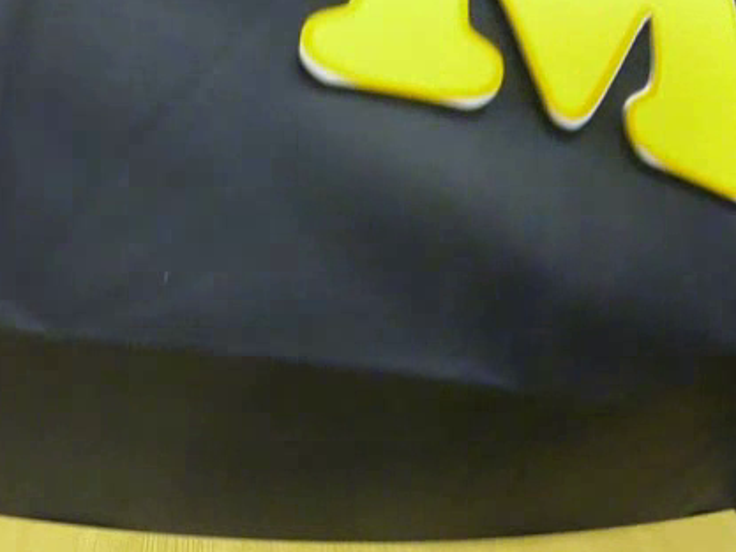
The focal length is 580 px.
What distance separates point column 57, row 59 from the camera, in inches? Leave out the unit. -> 9.1
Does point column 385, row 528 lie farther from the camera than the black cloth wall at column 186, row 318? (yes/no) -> Yes
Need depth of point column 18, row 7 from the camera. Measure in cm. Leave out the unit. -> 22.1
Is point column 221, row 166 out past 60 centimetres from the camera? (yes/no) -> No
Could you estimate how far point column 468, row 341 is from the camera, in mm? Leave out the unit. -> 320
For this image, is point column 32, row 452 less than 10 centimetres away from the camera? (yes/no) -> No
